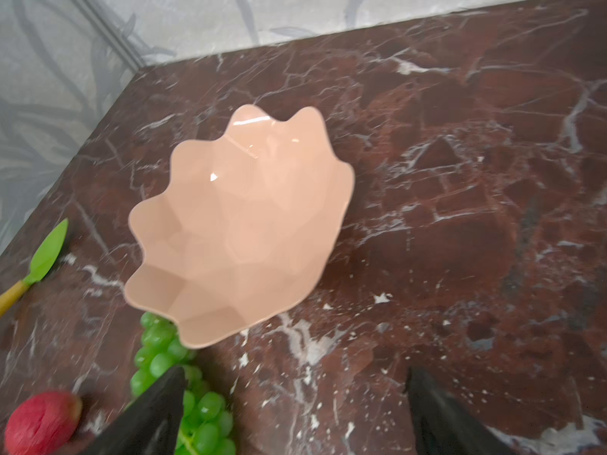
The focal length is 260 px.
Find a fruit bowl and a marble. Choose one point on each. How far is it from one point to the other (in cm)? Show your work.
Fruit bowl: pixel (237, 234), depth: about 31.6 cm
Marble: pixel (496, 275), depth: about 21.1 cm
Offset in the image plane: about 23.7 cm
Depth offset = 31.6 - 21.1 = 10.5 cm
Straight-line distance = sqrt(offset in the image plane^2 + depth offset^2) = sqrt(23.7^2 + 10.5^2) = 25.9 cm
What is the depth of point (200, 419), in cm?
21.1
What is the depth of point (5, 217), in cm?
55.1
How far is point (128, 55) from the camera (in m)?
0.68
